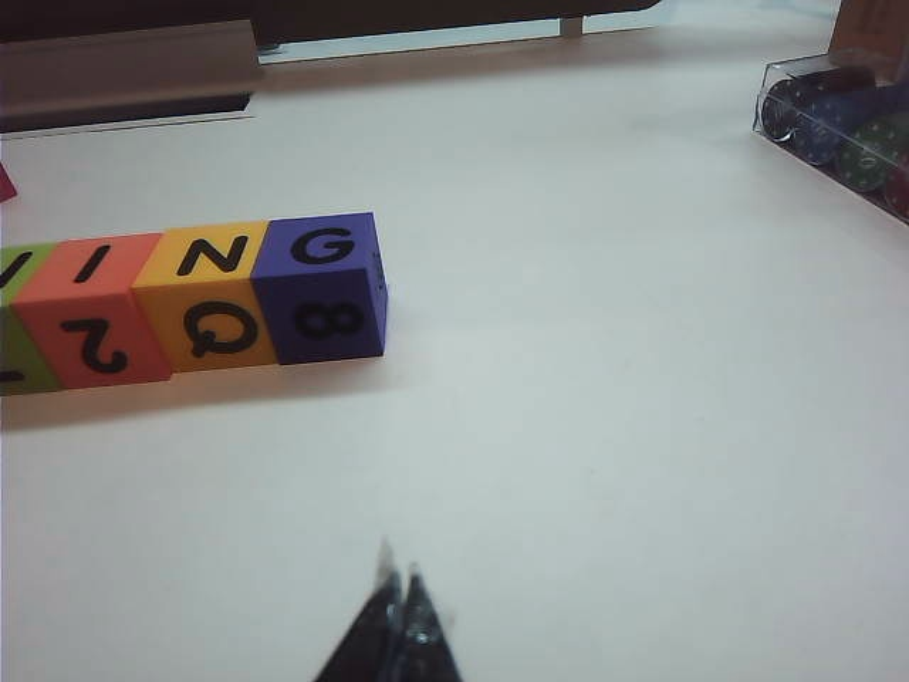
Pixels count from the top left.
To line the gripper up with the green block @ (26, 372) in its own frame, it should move 202mm left and 93mm down.
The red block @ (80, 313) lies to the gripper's left.
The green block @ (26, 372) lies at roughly 308mm from the camera.
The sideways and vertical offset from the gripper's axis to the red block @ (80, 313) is 167mm left and 61mm down.
